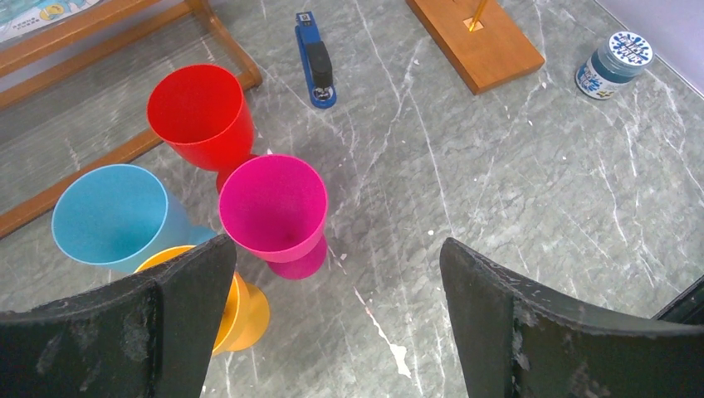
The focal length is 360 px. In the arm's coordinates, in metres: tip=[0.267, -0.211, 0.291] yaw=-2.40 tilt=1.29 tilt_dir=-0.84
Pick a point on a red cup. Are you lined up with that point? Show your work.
Red cup: pixel (198, 118)
Where the gripper would land if it went straight down: (334, 312)
Gap right in the picture ≈ -0.144 m
Gap up in the picture ≈ 0.176 m
Picture right, in the arm's axes = (cos(yaw), sin(yaw)) = (cos(-2.40), sin(-2.40)) = (-0.737, -0.675)
Picture up, in the arm's axes = (-sin(yaw), cos(yaw)) = (0.675, -0.737)
Move = gap right × picture right + gap up × picture up = -0.144 × (-0.737, -0.675) + 0.176 × (0.675, -0.737) = (0.225, -0.033) m
Target = tip + move = (0.267, -0.211) + (0.225, -0.033) = (0.492, -0.244) m
Length of the move = √(0.225² + (-0.033)²) = 0.227 m
Lined up (within 0.02 m)? 0.227 ≥ 0.02, so no
